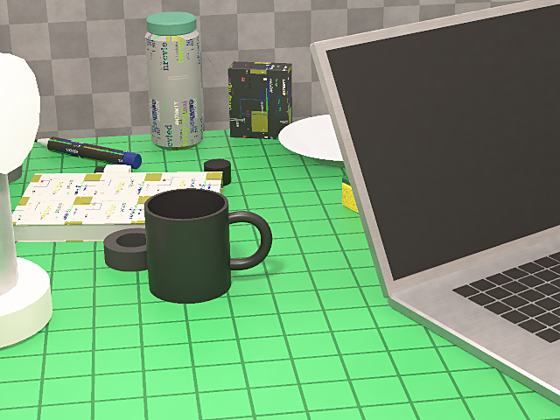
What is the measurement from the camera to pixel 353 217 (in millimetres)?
1176

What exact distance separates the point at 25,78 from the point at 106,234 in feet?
0.822

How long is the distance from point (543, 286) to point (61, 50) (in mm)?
906

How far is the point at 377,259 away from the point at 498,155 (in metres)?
0.168

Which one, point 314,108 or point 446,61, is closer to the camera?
point 446,61

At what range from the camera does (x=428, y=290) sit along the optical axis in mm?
1000

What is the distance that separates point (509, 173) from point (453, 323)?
19.5cm

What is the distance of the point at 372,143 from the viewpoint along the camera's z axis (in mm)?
1010

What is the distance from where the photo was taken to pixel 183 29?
51.60 inches

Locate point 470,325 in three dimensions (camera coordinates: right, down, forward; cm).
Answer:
(15.0, 9.1, 94.1)

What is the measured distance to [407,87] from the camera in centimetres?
103.8

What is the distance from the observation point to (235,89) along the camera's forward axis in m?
1.378

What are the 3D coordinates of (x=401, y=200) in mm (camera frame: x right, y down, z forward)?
(103, -8, 1015)

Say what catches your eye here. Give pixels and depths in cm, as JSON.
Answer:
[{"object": "jar", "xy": [174, 80], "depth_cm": 132.6}]

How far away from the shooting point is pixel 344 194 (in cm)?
119.4

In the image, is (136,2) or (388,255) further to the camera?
(136,2)

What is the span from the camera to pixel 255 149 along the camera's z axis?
1364 millimetres
